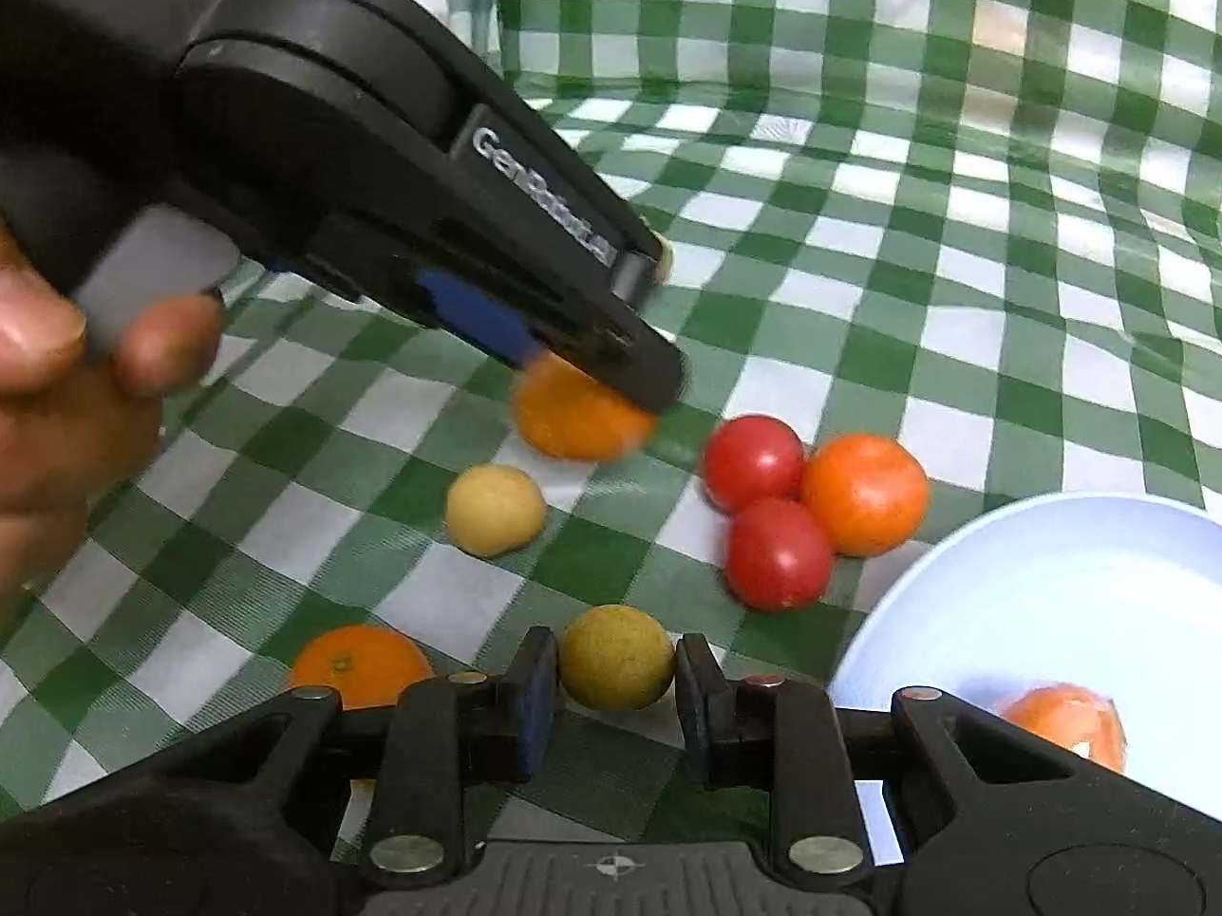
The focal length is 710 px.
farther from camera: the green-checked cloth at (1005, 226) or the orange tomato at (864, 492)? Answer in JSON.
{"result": "green-checked cloth"}

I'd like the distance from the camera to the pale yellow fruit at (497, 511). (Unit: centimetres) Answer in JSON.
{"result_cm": 20.0}

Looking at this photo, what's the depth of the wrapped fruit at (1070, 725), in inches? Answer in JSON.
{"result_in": 4.8}

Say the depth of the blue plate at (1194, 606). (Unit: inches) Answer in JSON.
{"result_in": 6.4}

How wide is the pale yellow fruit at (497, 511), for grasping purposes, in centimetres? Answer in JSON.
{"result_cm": 3.1}

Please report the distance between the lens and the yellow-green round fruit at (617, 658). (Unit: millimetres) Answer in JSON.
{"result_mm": 136}

